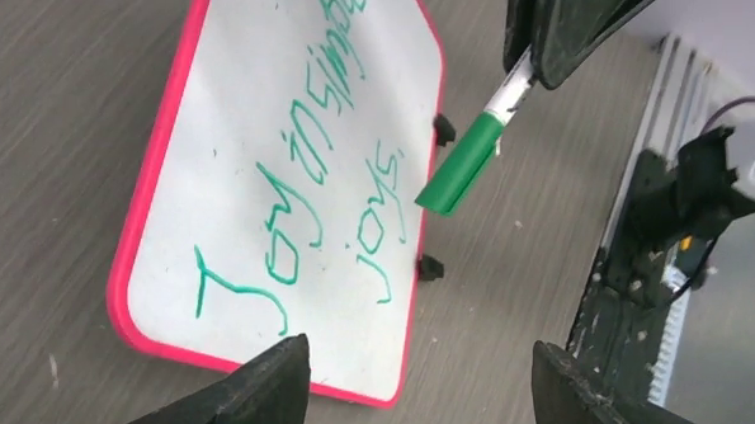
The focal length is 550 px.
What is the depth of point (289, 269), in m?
0.313
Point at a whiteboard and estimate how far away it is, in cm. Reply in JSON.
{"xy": [268, 248], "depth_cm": 29.5}
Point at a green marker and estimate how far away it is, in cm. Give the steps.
Location: (456, 177)
Edge pixels: (431, 209), (532, 71)
Span in pixels = √((532 − 431)² + (209 − 71)²) = 171 px
Physical span ≈ 6.2 cm
Distance from the camera = focal length × physical span / span in pixels = 550 × 6.2 / 171 = 19.9 cm
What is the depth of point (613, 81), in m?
0.685
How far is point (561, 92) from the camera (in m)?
0.645
